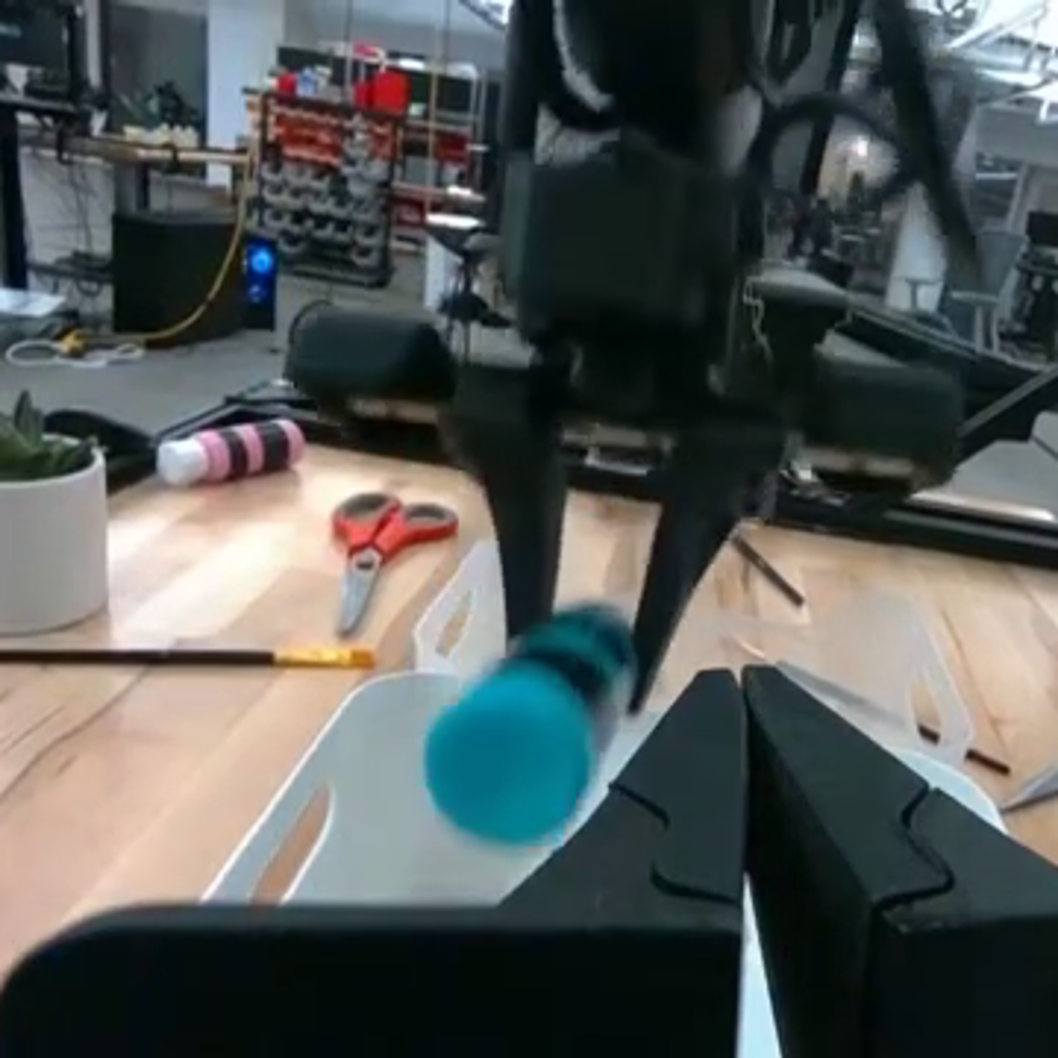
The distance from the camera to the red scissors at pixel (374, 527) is 604 millimetres.
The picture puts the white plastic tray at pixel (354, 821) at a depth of 292 millimetres.
